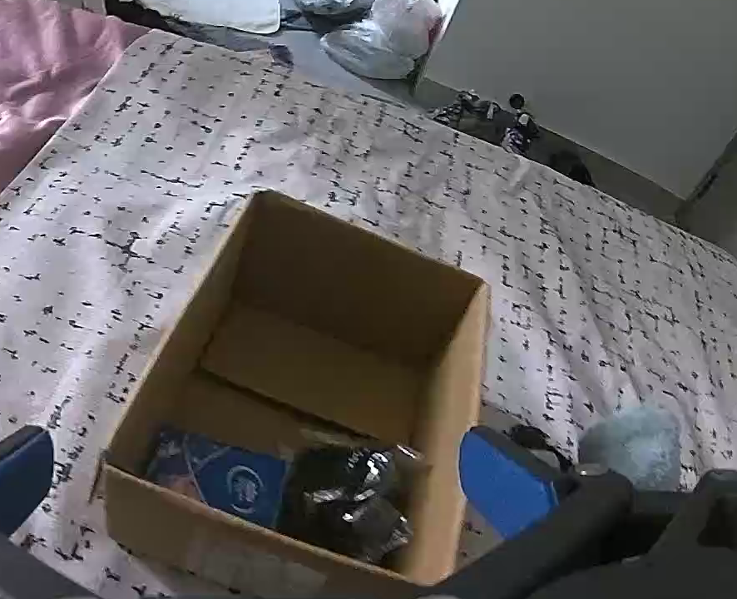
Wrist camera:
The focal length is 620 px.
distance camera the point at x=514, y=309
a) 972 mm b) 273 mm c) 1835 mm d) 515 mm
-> d
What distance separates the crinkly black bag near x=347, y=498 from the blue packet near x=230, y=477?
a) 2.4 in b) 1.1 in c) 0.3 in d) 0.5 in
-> a
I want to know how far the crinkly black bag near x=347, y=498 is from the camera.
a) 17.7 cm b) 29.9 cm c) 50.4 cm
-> b
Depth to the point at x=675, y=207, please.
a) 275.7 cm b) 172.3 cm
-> b
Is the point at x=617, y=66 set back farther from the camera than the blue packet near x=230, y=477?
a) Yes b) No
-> a
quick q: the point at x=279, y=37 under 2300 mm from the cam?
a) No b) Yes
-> b
